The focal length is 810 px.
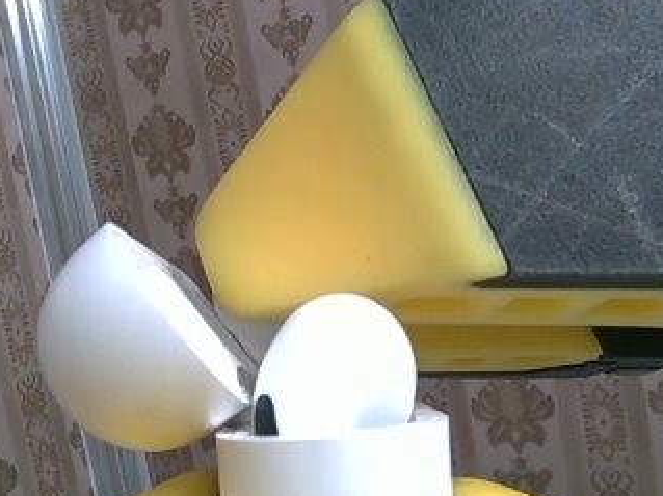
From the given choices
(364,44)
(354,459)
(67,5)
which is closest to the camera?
(354,459)

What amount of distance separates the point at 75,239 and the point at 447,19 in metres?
0.737

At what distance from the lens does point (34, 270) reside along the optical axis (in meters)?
0.762

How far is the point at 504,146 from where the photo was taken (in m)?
0.085

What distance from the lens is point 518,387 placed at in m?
0.664

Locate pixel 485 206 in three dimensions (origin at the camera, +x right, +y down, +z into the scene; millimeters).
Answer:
(16, -4, 83)

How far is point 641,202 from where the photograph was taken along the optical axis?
0.084 m

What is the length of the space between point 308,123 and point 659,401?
1.990ft

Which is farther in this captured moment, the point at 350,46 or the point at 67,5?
the point at 67,5

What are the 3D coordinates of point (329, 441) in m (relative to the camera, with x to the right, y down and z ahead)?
(0.000, 0.015, 0.064)

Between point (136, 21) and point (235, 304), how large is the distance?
2.262ft

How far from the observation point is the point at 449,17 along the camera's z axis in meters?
0.089

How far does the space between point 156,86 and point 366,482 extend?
717 mm

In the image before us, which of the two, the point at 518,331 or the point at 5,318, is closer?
the point at 518,331

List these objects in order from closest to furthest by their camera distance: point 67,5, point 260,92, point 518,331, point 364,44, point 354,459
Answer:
point 354,459
point 364,44
point 518,331
point 260,92
point 67,5

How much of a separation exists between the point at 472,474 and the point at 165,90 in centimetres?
43.6

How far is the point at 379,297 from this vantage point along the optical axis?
92mm

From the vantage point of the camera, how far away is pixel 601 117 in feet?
0.284

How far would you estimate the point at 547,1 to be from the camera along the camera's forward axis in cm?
9.0

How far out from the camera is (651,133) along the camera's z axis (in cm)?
8.6

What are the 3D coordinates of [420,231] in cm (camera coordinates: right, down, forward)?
(0.9, -0.2, 8.6)

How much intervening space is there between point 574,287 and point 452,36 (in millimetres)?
30

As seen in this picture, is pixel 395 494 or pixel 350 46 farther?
pixel 350 46
